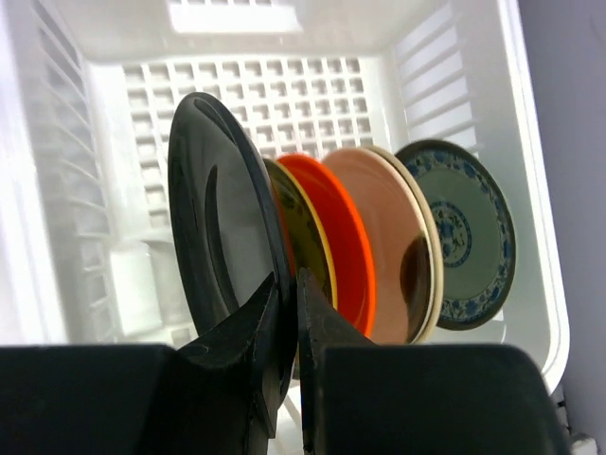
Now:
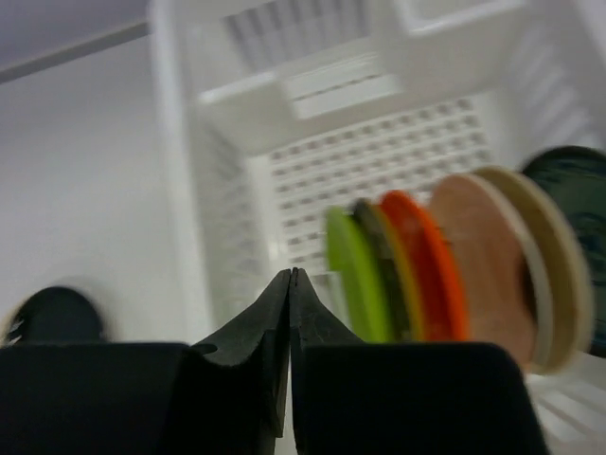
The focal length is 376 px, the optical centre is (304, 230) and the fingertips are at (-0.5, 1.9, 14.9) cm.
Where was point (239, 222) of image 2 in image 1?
[76, 151]
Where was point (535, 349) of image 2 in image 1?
[410, 326]
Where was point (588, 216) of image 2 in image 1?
[448, 206]
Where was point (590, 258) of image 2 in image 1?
[441, 241]
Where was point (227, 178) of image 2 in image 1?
[59, 83]
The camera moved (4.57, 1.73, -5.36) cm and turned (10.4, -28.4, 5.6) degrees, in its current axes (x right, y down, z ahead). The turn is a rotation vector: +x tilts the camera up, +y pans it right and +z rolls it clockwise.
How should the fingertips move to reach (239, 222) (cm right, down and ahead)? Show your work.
Same point in image 1: (76, 151)
Lens distortion: small
With the camera's turn undone = (76, 151) rotated by (-10.4, 28.4, -5.6) degrees = (285, 238)
Parallax in x = 285 - 239 = 46 px
Pixels from centre = 285 - 304 = -19 px
Depth = (focal length * move right - pixels from centre * move ahead) / parallax = (376 * 4.57 - (-19) * (-5.36)) / 46 = (1718.32 - 101.84) / 46 = 1616.48 / 46 = 35.1 cm
Right of the camera = (x - centre x) * depth / focal length = (239 - 304) * 35.1 / 376 = -6.1 cm
Down from the camera = (y - centre y) * depth / focal length = (222 - 230) * 35.1 / 376 = -0.7 cm
From the fingertips = (right, down, depth) - fingertips = (-6.1, -0.7, 35.1) - (-0.5, 1.9, 14.9) = (-5.6, -2.6, 20.2) cm
Between the fingers? no
